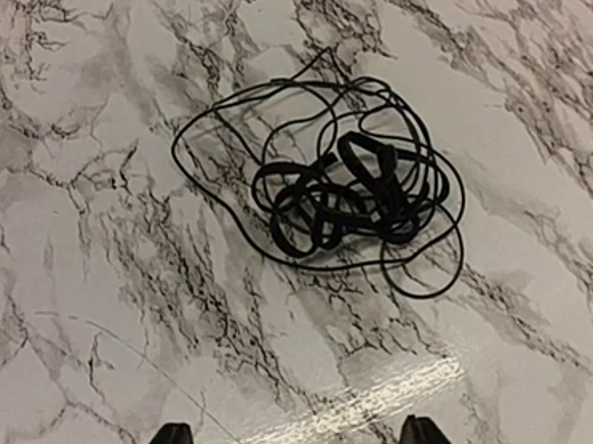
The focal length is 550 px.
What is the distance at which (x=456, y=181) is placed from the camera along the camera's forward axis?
1.017 ft

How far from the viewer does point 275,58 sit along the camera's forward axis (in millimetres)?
343

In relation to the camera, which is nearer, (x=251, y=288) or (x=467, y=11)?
(x=251, y=288)

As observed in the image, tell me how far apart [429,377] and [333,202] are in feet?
0.346

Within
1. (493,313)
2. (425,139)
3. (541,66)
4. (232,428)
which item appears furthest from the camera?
(541,66)

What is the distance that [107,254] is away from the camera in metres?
0.280

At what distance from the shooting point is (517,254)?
0.291 meters

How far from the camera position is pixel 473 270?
0.938 ft

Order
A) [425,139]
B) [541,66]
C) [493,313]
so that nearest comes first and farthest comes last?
[493,313]
[425,139]
[541,66]

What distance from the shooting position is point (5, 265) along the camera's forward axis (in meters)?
0.273

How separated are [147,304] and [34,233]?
78 mm

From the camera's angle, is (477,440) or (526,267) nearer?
(477,440)

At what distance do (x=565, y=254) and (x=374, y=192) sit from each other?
0.119 meters

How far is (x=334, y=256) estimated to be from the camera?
286mm

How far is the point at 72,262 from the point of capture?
27.6 cm

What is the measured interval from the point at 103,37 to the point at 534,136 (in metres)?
0.294

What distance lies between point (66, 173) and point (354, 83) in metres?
0.183

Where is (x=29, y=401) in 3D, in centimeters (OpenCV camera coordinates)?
(-13.1, 9.2, 24.3)

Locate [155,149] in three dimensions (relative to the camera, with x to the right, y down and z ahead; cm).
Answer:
(-8.1, -4.1, 30.8)

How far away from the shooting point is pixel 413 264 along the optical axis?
28.6cm

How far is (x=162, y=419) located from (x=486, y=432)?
156mm

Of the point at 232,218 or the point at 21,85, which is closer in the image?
the point at 232,218

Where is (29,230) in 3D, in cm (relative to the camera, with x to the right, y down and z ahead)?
(-14.8, 0.7, 28.2)
